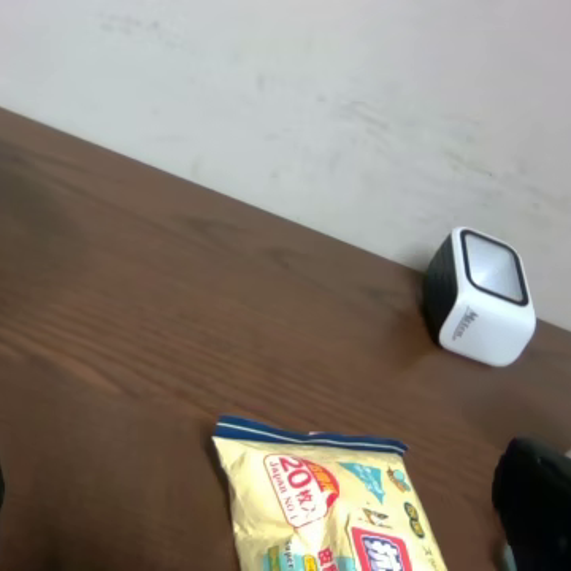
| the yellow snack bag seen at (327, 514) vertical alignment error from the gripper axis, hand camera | Down: 6 in. |
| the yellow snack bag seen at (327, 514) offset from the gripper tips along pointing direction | 4 in. |
